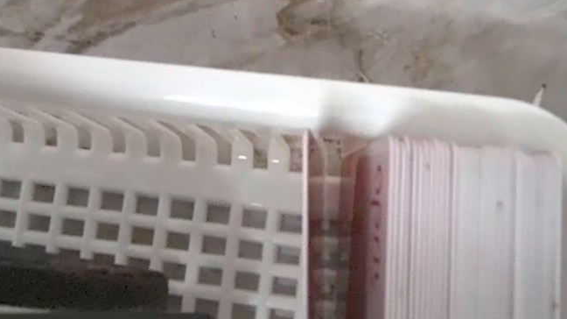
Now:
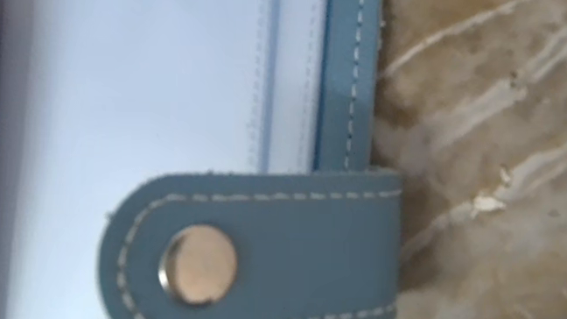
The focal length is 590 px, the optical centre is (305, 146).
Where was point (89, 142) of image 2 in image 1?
out of view
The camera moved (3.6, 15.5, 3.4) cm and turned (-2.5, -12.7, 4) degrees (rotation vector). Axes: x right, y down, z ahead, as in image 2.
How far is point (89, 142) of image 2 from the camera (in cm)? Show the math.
Same point in image 1: out of view, so can't triangulate
Depth ≈ 11.5 cm
